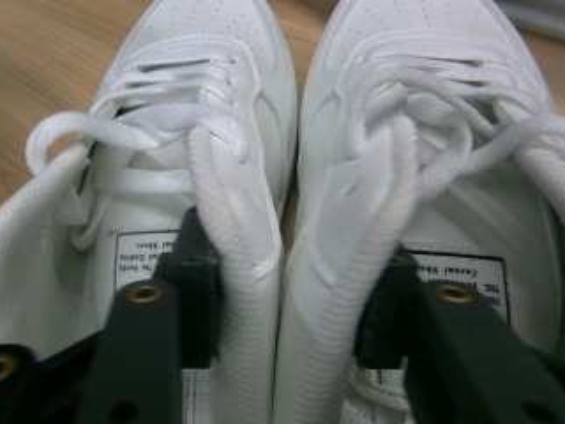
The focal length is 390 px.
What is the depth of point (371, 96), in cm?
9.3
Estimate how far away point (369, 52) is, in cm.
12.9
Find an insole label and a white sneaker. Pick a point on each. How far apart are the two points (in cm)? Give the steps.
Insole label: at (475, 269), depth ≈ 9.4 cm
White sneaker: at (195, 147), depth ≈ 9.4 cm
Gap in the image plane ≈ 7.5 cm
Depth gap = 9.4 - 9.4 = 0.0 cm
Total distance = √(gap in the image plane² + depth gap²) = √(7.5² + 0.0²) = 7.5 cm
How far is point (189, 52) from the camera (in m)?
0.141
